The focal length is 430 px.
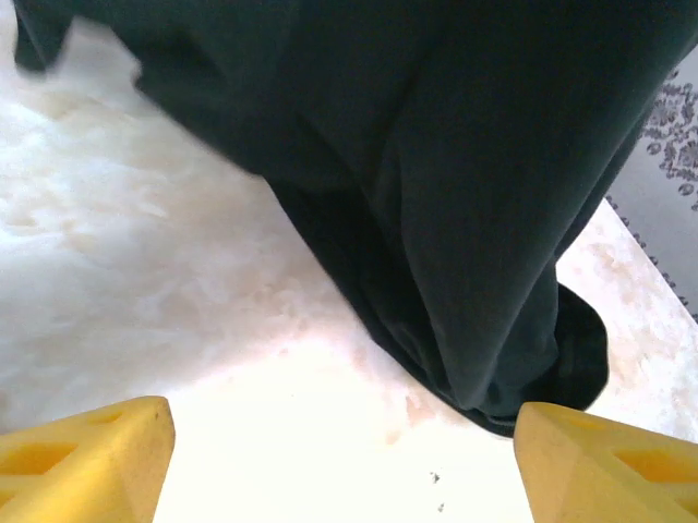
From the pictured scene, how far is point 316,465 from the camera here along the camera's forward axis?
24.4 centimetres

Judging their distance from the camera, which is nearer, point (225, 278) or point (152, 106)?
point (225, 278)

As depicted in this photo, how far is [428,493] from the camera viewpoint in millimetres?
264

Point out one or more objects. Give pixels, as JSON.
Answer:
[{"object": "shirt", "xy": [437, 165]}]

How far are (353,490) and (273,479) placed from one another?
1.91 inches

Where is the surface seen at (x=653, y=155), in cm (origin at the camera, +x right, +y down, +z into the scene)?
(37.1, -13.1, 50.4)

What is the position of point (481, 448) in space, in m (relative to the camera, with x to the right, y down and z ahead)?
(0.096, 0.126, 0.292)

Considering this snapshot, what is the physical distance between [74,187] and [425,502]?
286 millimetres

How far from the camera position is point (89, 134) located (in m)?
0.273

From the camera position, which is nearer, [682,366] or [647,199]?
[682,366]

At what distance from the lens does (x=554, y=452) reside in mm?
79

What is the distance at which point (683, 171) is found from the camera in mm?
487

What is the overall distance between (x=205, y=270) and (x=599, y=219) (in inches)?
16.79

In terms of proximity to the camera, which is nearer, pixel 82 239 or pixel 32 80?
pixel 82 239

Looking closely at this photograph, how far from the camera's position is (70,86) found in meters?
0.281

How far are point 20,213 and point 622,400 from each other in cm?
46.6

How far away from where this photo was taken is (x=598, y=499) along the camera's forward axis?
2.61 inches

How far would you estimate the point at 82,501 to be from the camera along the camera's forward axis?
6.4 centimetres
